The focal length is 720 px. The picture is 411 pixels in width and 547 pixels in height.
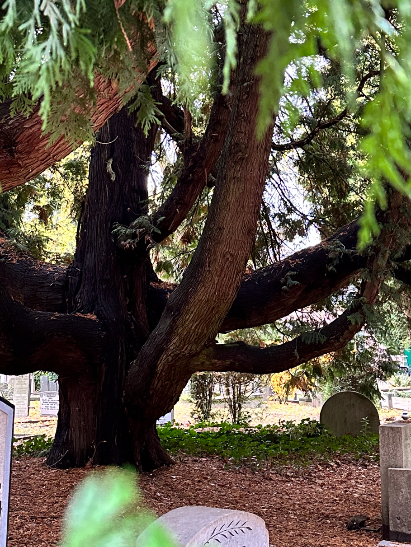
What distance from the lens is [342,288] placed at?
34.9 ft

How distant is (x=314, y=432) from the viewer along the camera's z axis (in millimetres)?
14547

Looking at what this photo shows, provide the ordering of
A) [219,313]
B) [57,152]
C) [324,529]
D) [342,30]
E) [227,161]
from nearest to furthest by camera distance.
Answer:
[342,30] < [57,152] < [227,161] < [219,313] < [324,529]

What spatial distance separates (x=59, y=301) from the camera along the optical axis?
34.0 ft

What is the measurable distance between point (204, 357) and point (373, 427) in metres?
5.71

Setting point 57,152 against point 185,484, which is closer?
point 57,152

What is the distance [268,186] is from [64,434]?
477 cm

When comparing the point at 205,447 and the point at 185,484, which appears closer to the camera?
the point at 185,484

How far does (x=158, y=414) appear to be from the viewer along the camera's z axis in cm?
986

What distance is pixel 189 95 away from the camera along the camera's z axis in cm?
152

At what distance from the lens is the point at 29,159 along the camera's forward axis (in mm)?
3042

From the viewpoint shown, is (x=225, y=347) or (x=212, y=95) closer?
(x=212, y=95)

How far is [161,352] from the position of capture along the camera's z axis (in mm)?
8247

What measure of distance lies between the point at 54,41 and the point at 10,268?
923cm

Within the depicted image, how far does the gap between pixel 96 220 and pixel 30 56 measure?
9.36 m

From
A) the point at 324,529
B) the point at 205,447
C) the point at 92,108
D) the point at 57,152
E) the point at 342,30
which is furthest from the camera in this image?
the point at 205,447

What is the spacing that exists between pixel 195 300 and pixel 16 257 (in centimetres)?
395

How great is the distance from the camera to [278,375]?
19.2 m

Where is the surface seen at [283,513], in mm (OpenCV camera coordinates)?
(1018, 3140, 9521)

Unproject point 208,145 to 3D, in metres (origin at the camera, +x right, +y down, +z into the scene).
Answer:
(0.03, -1.38, 7.67)

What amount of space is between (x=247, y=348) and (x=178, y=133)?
402 cm

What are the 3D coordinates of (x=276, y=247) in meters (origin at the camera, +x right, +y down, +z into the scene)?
(1.07, -0.39, 10.81)

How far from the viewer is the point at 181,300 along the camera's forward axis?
7357 millimetres
